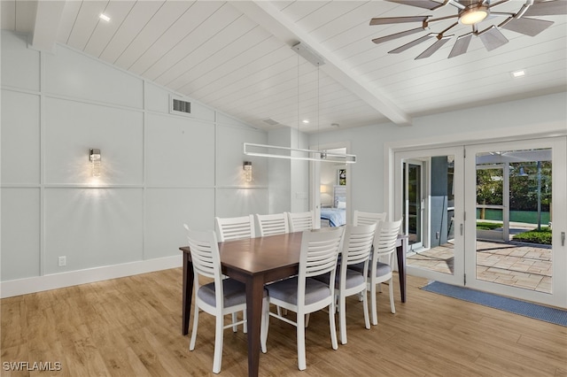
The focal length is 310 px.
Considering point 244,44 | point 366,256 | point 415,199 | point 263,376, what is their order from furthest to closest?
1. point 415,199
2. point 244,44
3. point 366,256
4. point 263,376

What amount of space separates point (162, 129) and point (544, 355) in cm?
532

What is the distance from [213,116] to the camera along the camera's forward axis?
18.2ft

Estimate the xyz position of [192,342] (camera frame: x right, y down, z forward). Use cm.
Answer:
(-76, 129, 257)

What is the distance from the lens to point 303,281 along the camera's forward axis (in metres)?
2.34

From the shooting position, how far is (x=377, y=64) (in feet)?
10.9

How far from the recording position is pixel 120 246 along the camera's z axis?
457cm

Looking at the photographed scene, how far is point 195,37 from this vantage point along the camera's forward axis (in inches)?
137

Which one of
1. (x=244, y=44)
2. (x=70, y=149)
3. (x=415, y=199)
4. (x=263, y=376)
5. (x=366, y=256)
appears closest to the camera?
(x=263, y=376)

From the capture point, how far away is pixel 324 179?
33.4ft

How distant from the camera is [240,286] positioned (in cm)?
258

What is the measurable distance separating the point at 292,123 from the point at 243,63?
1.98 m

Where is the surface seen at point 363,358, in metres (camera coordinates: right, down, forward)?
(0.65, 1.37, 2.46)

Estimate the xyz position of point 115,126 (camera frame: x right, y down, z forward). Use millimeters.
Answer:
(-2465, -904, 4492)

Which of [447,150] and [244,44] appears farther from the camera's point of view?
[447,150]

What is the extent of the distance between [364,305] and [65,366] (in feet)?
8.36

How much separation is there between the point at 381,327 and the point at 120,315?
8.84 ft

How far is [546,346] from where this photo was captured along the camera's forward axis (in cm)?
266

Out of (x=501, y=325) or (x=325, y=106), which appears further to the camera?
(x=325, y=106)

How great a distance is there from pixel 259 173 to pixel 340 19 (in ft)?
12.6

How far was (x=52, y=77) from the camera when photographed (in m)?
3.99

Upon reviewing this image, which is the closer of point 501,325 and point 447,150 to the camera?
point 501,325

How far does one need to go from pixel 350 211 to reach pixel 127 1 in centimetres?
430
